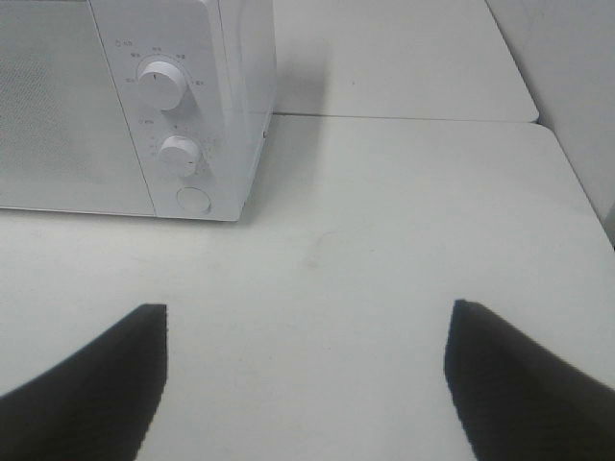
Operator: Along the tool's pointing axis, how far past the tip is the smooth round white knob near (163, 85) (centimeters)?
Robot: Close to 31.5 centimeters.
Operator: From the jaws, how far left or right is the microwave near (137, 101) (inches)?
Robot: I'd say 5.7 inches left.
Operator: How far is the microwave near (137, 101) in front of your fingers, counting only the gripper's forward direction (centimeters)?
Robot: 34.3 centimeters along the approach axis.
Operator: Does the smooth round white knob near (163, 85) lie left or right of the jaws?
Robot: Pretty sure it's left.
